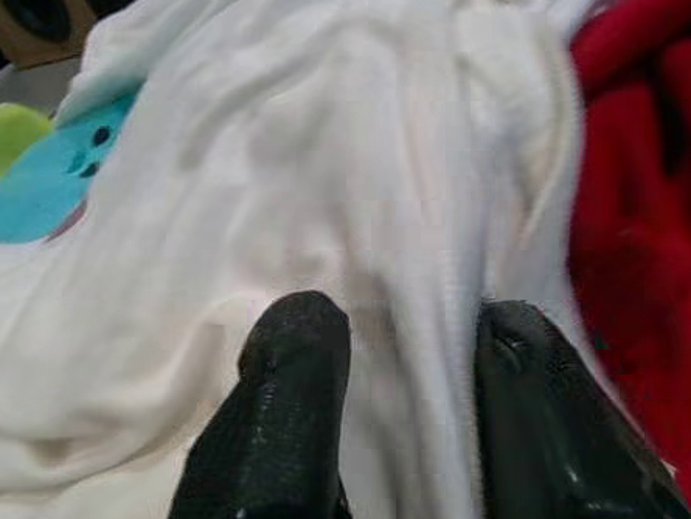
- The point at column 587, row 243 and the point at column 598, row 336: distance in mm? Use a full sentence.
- The distance of the point at column 587, row 243 from the point at column 598, row 336 is about 18 mm.
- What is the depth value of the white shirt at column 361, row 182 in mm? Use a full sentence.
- The camera sees the white shirt at column 361, row 182 at a depth of 111 mm.
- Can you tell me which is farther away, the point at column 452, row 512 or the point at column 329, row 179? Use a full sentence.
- Between the point at column 452, row 512 and the point at column 329, row 179, the greater distance from the camera belongs to the point at column 329, row 179.
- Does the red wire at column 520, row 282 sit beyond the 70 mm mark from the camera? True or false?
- I don't see a red wire.
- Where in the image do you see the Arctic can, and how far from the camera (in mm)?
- I can't see the Arctic can here.
